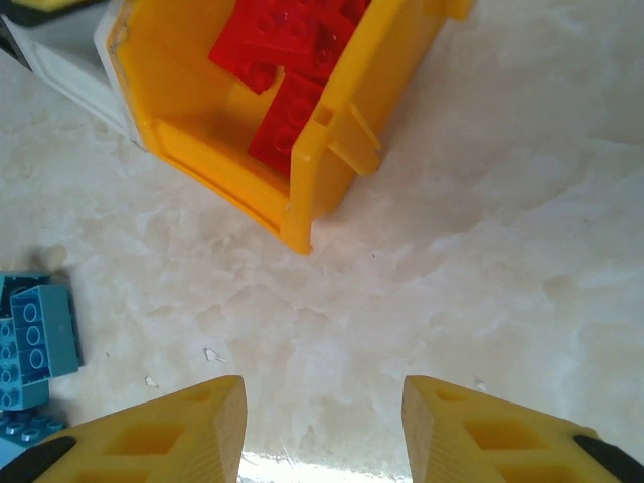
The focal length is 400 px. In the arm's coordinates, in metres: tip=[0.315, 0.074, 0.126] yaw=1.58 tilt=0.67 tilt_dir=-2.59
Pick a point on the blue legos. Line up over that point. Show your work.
Blue legos: pixel (30, 332)
Spot straight below the gripper: (409, 338)
Gap right in the image ≈ -0.255 m
Gap up in the image ≈ -0.004 m
Image right, in the arm's axes = (cos(yaw), sin(yaw)) = (cos(1.58), sin(1.58)) = (-0.009, 1.000)
Image up, in the arm's axes = (-sin(yaw), cos(yaw)) = (-1.000, -0.009)
Move = gap right × image right + gap up × image up = -0.255 × (-0.009, 1.000) + (-0.004) × (-1.000, -0.009) = (0.006, -0.255) m
Goal = tip + move = (0.315, 0.074) + (0.006, -0.255) = (0.321, -0.181) m
Distance to move = √(0.006² + (-0.255)²) = 0.255 m
Lined up before the move (within 0.02 m)? 0.255 ≥ 0.02, so no
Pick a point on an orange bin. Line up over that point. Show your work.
Orange bin: pixel (201, 151)
Spot straight below the gripper: (409, 338)
Gap right in the image ≈ -0.094 m
Gap up in the image ≈ 0.096 m
Image right, in the arm's axes = (cos(yaw), sin(yaw)) = (cos(1.58), sin(1.58)) = (-0.009, 1.000)
Image up, in the arm's axes = (-sin(yaw), cos(yaw)) = (-1.000, -0.009)
Move = gap right × image right + gap up × image up = -0.094 × (-0.009, 1.000) + 0.096 × (-1.000, -0.009) = (-0.095, -0.095) m
Goal = tip + move = (0.315, 0.074) + (-0.095, -0.095) = (0.220, -0.021) m
Distance to move = √((-0.095)² + (-0.095)²) = 0.134 m
Lined up before the move (within 0.02 m)? 0.134 ≥ 0.02, so no
